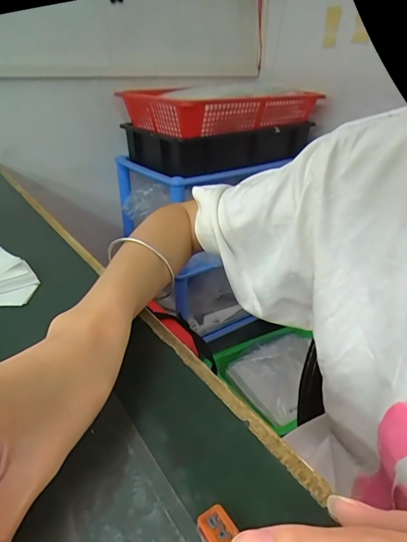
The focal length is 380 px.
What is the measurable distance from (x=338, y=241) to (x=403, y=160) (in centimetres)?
6.4

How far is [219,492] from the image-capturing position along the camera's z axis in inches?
7.03

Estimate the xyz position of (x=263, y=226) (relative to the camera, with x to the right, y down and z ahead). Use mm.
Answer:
(46, -35, 297)

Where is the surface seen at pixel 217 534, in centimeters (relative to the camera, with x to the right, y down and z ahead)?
(0.6, 10.8, 15.7)

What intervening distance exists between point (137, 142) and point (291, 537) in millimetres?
822

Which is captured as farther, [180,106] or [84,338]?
[180,106]

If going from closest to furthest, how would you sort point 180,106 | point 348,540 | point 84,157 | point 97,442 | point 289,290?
point 348,540 → point 97,442 → point 289,290 → point 180,106 → point 84,157

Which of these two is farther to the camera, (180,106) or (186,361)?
(180,106)

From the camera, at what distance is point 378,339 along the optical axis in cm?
26.3

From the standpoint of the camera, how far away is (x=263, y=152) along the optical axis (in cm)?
84.1

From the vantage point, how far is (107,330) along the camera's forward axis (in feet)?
0.671

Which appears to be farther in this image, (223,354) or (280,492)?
(223,354)

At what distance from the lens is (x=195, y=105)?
682 mm

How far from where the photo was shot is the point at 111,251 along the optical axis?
1.031 ft

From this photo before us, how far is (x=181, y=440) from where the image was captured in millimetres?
204

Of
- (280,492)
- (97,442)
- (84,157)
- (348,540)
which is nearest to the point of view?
(348,540)

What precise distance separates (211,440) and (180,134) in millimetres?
650

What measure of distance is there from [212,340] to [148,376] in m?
0.765

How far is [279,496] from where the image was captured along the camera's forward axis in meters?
0.177

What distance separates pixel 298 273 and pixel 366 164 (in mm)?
90

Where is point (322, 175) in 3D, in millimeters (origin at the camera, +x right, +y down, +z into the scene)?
(78, -63, 252)

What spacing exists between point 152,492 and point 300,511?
6.7 centimetres

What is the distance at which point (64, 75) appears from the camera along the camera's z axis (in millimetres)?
828
